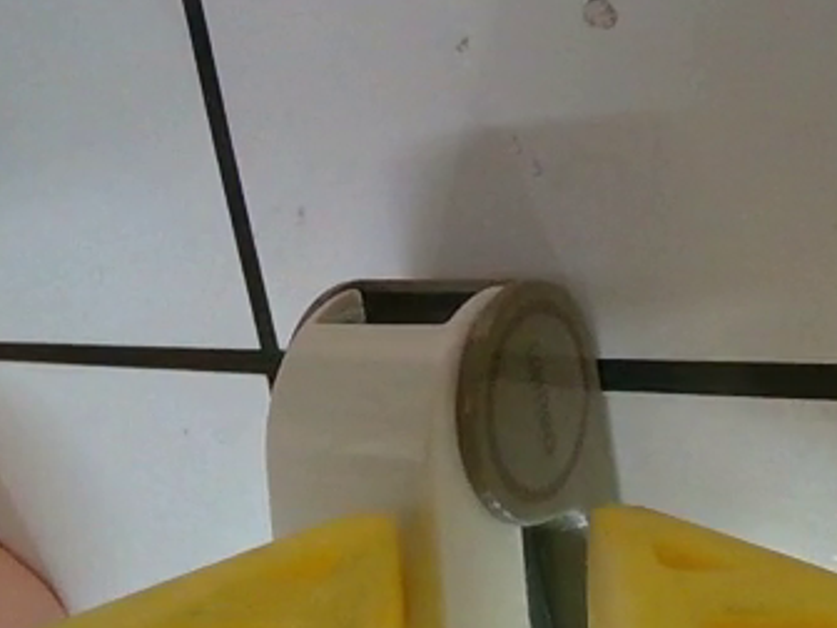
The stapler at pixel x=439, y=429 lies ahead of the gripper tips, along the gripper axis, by 6 mm.
